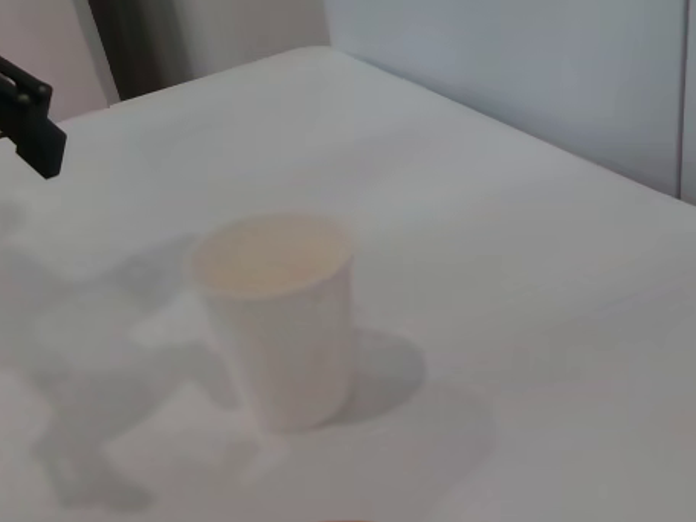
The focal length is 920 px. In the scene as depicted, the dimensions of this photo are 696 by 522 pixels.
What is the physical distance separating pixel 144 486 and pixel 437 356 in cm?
15.0

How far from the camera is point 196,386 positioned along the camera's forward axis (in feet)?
1.54

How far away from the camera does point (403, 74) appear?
80.4 cm

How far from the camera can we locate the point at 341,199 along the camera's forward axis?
2.044 ft

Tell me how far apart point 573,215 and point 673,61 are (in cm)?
10.9

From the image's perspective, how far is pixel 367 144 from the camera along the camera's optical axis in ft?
2.27

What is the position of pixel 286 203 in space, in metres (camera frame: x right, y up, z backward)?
(-0.042, 0.039, -0.627)

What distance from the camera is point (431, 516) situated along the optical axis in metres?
0.38

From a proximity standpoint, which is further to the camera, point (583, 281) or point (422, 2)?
point (422, 2)

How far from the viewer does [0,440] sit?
0.46 m

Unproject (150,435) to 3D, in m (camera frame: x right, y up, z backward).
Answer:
(-0.092, -0.081, -0.443)

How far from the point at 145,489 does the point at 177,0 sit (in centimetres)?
136.6

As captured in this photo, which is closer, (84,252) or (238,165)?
(84,252)

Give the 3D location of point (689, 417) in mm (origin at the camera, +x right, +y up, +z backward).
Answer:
(150, -69, -403)

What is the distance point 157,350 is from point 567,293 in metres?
0.22

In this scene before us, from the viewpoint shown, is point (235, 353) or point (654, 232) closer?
point (235, 353)

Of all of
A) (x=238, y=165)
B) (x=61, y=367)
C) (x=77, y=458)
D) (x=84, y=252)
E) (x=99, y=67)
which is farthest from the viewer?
(x=99, y=67)

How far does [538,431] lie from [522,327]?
7.8 cm

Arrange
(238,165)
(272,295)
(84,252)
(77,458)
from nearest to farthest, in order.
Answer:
(272,295), (77,458), (84,252), (238,165)

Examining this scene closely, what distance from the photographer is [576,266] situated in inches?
20.33

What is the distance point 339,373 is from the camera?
42.4cm

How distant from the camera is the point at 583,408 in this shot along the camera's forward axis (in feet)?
1.37

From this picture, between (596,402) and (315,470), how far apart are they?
0.430ft
